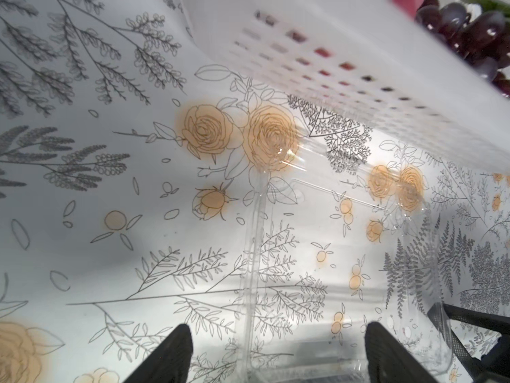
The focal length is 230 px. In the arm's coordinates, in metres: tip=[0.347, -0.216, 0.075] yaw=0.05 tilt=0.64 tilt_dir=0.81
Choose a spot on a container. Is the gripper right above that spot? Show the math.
Container: at (375, 269)
Spot straight below the gripper: (233, 284)
Gap right in the image ≈ 0.128 m
Gap up in the image ≈ -0.009 m, ignoring height (the point only appears above the landing spot because of the viewpoint)
Image right, in the arm's axes = (cos(yaw), sin(yaw)) = (cos(0.05), sin(0.05)) = (0.999, 0.050)
Image up, in the arm's axes = (-sin(yaw), cos(yaw)) = (-0.050, 0.999)
Move = gap right * image right + gap up * image up = 0.128 * (0.999, 0.050) + (-0.009) * (-0.050, 0.999) = (0.128, -0.003) m
Goal = tip + move = (0.347, -0.216) + (0.128, -0.003) = (0.475, -0.219) m
Distance to move = sqrt(0.128^2 + (-0.003)^2) = 0.128 m
Lined up (within 0.02 m)? 0.128 >= 0.02, so no
